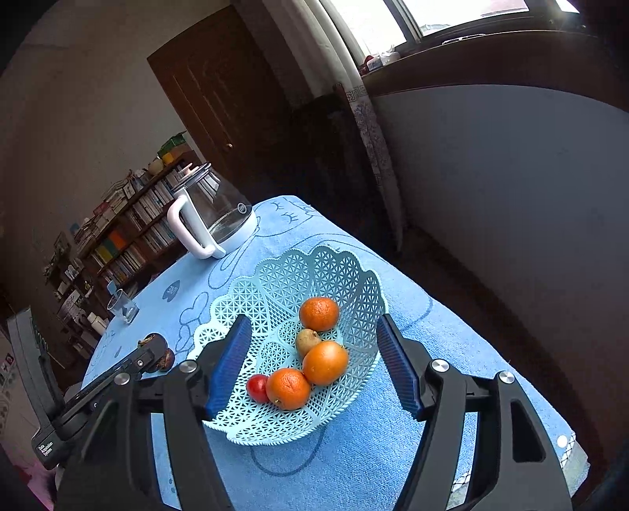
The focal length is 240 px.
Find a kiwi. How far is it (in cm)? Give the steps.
Position in the image: (307, 341)
Endpoints: (296, 349), (315, 331)
Size in pixels = √((315 − 296)² + (349 − 331)²) = 26 px
Physical size ≈ 2.4 cm
Depth = focal length × physical size / size in pixels = 240 × 2.4 / 26 = 22.2 cm
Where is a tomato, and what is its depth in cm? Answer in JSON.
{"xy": [258, 388], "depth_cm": 19.6}
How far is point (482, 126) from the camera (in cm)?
41.8
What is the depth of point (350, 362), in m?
0.196
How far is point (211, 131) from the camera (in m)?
1.560
